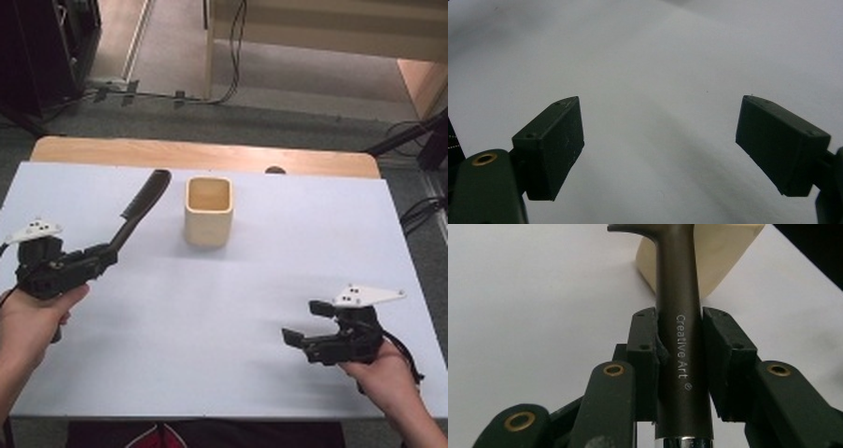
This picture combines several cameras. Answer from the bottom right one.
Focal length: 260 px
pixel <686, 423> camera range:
3.0 inches
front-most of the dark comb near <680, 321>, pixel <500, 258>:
the dark comb near <680, 321>
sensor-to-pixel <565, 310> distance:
9.4 inches
